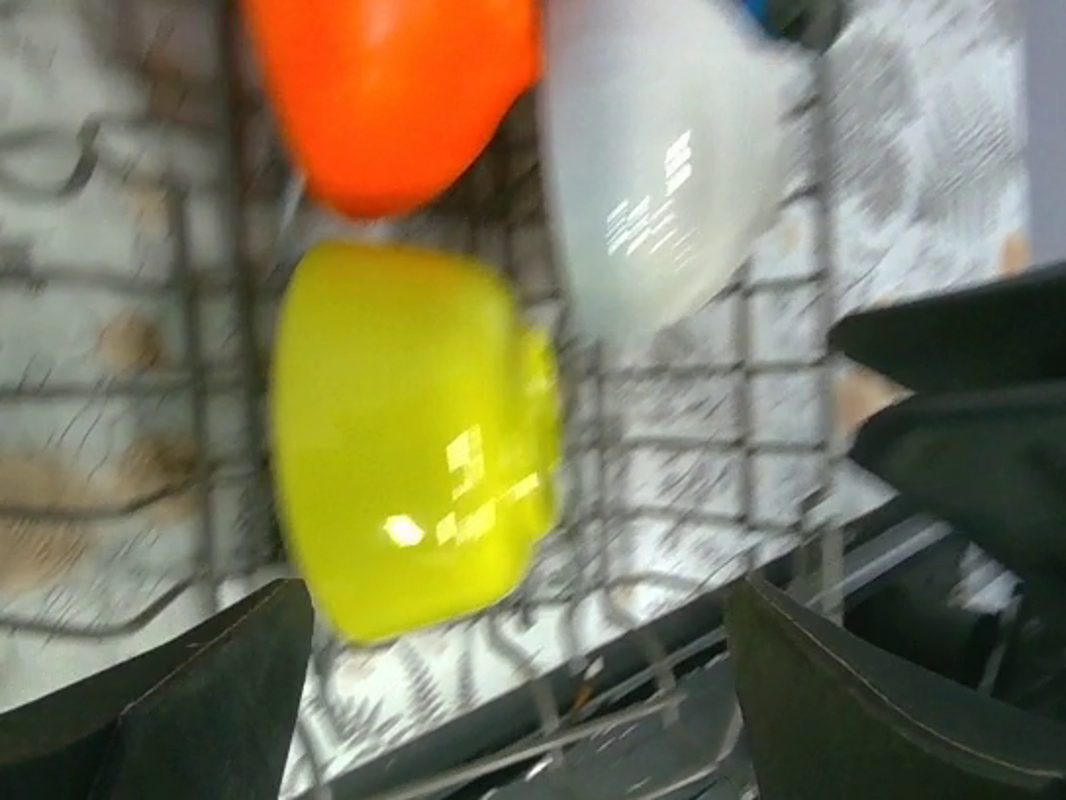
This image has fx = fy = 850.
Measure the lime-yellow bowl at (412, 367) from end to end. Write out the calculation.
Real size: about 9.5 cm
Opposite edges: (415, 250), (415, 628)
Size in pixels = 628 - 250 = 378 px
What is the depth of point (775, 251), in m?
0.42
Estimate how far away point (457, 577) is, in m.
0.21
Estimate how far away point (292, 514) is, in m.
0.19
